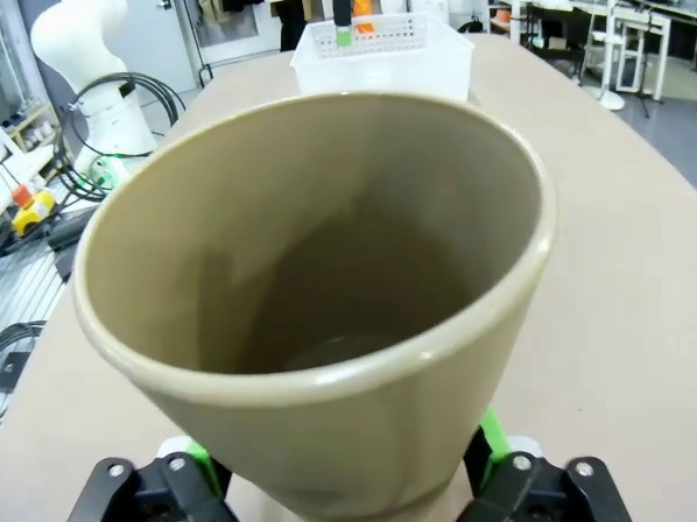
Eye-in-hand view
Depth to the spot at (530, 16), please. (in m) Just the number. 2.137
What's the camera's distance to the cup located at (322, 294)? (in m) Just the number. 0.149
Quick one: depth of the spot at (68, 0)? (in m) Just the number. 0.500
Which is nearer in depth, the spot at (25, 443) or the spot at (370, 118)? spot at (370, 118)
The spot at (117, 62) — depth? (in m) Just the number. 0.629
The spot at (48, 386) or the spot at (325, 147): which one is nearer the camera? spot at (325, 147)
